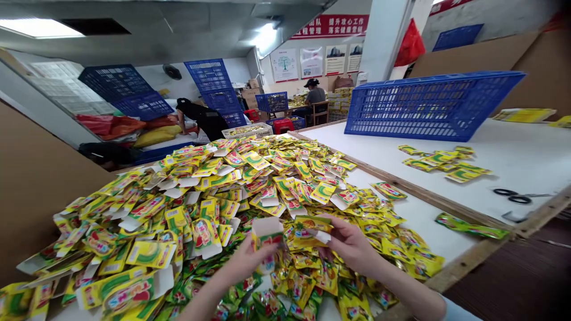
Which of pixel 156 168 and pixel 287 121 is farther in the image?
pixel 287 121

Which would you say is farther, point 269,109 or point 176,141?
point 269,109

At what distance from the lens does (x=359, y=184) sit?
22.93 inches

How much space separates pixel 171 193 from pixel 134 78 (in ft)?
8.658

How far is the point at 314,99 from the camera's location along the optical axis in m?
2.606

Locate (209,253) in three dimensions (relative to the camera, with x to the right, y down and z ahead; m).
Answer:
(-0.175, 0.309, 0.350)

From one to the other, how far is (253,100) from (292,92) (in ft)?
4.294

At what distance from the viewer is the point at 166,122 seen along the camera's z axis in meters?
2.619

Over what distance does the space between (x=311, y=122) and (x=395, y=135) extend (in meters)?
2.472

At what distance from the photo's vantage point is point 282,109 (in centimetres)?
288.4

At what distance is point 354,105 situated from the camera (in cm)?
97.9

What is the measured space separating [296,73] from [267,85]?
0.963m

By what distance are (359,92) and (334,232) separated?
1.082 m

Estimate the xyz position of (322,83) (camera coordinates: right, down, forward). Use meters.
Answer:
(1.533, -3.568, 4.902)

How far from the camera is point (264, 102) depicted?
270.6 centimetres

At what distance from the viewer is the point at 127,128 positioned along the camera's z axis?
2.066 metres

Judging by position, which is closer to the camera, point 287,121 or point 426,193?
point 426,193

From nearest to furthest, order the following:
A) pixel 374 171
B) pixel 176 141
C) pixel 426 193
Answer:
1. pixel 426 193
2. pixel 374 171
3. pixel 176 141

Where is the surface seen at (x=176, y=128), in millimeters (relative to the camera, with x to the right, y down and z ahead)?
(-1868, -769, 2534)

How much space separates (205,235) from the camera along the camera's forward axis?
368 mm

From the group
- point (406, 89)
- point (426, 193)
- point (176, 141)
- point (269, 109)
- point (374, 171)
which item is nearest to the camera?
point (426, 193)

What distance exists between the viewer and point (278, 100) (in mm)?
2704

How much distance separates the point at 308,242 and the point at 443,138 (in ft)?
4.086
